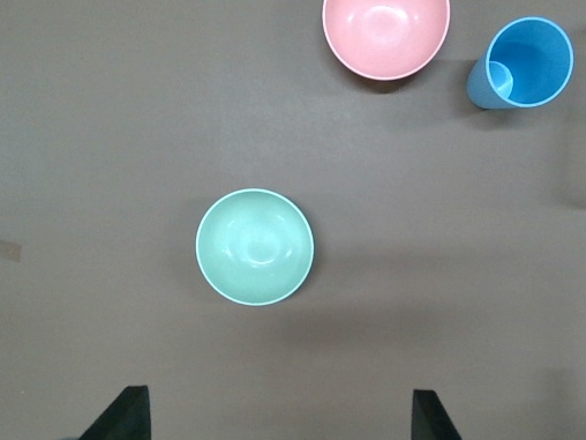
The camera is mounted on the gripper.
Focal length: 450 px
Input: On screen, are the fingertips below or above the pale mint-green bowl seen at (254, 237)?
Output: below
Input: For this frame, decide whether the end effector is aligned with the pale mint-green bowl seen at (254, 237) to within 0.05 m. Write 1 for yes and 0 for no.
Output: 0
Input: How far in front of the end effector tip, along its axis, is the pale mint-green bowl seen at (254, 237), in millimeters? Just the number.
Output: 393
